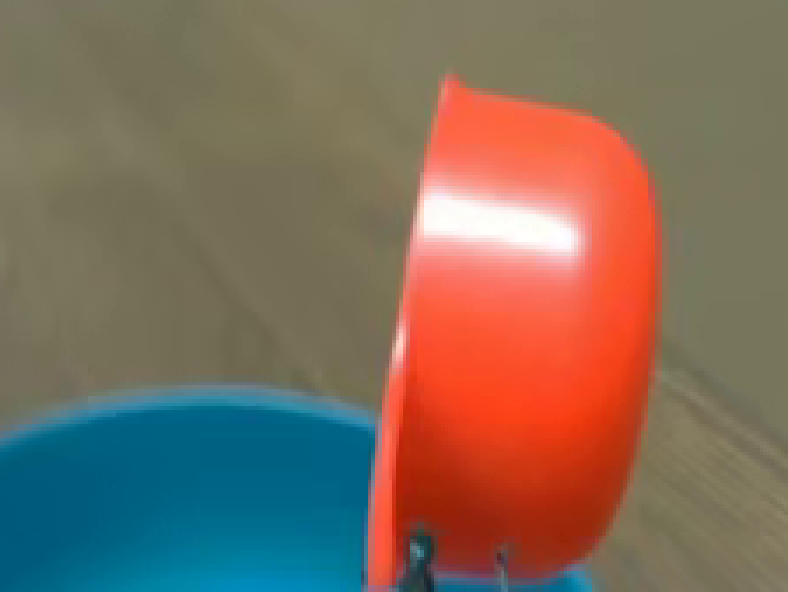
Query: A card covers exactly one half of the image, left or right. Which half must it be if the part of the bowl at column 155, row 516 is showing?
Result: Right.
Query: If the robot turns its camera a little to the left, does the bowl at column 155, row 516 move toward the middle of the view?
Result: Yes.
